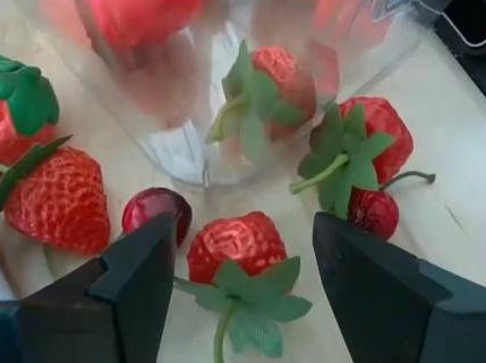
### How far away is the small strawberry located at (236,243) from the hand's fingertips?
0.3 inches

